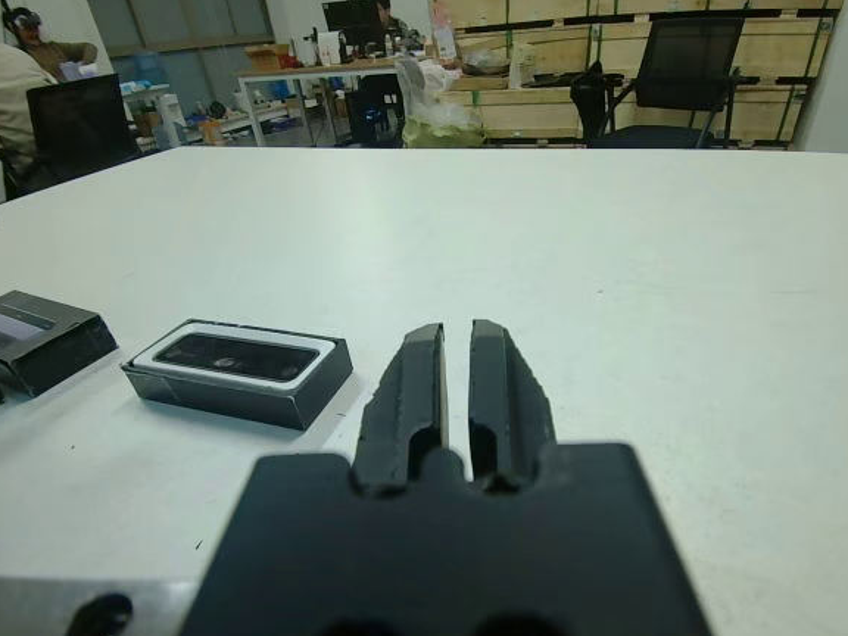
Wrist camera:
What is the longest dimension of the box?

10.9 centimeters

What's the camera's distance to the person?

163.7 centimeters

